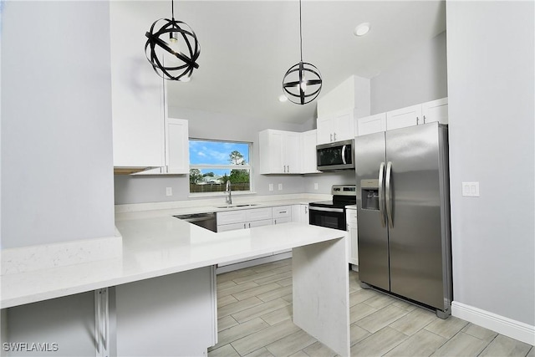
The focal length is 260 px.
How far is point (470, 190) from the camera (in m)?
2.212
